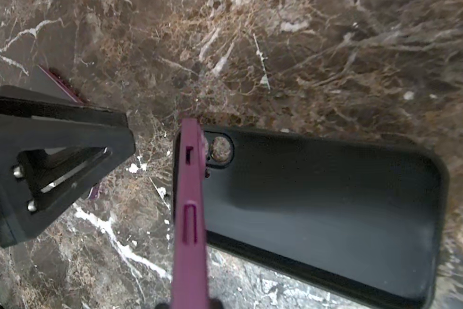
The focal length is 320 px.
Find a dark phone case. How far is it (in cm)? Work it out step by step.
Position in the image: (329, 211)
Edge pixels: (311, 283), (327, 139)
Size in pixels = √((327 - 311)² + (283 - 139)²) = 145 px
Real size ≈ 7.4 cm
Depth = focal length · real size / size in pixels = 320 · 7.4 / 145 = 16.3 cm
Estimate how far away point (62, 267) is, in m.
0.330
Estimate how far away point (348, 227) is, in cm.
16.3
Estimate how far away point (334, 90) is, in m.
0.167
